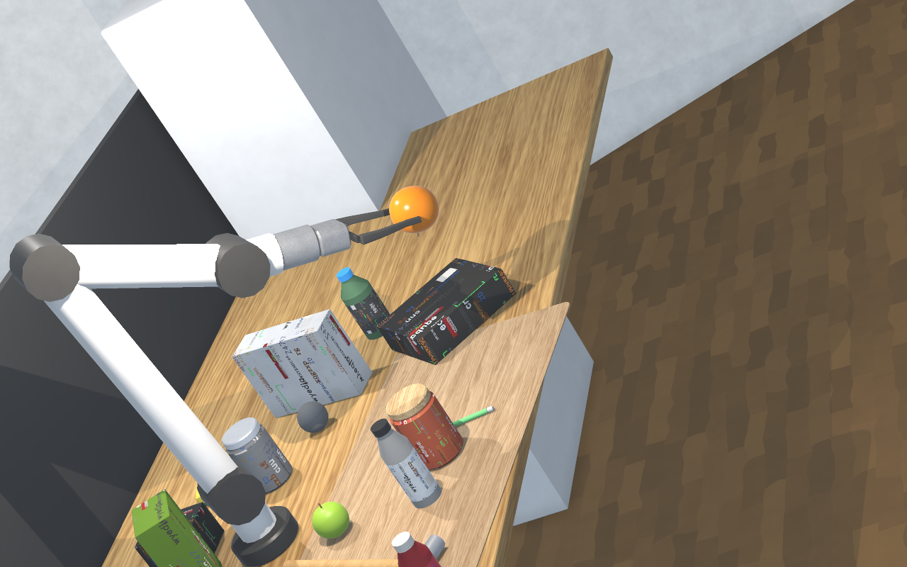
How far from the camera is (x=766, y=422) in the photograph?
13.429 feet

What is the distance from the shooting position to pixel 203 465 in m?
2.77

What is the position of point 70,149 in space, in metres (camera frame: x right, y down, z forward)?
(-1.200, -0.421, 5.405)

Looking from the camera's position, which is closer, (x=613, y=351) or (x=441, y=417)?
(x=441, y=417)

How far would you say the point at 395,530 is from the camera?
271.4 centimetres

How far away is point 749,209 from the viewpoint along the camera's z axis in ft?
16.35

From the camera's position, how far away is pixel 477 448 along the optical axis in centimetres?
278.7

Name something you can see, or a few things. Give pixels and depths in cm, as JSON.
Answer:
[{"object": "pen", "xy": [473, 416], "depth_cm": 286.5}, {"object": "bottle", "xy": [362, 302], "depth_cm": 328.0}]

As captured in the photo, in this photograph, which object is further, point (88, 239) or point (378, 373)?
point (88, 239)

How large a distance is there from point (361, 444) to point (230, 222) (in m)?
1.07

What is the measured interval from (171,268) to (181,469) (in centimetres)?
72.6

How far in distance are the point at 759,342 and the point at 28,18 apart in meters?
2.43

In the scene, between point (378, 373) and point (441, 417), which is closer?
point (441, 417)

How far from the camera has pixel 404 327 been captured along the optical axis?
3.15 metres

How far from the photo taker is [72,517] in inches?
122.23

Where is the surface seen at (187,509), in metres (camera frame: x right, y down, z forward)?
(-0.460, 0.390, 2.979)

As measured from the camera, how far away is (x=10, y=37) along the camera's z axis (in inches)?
206.52

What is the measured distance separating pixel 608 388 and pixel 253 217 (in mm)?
1177
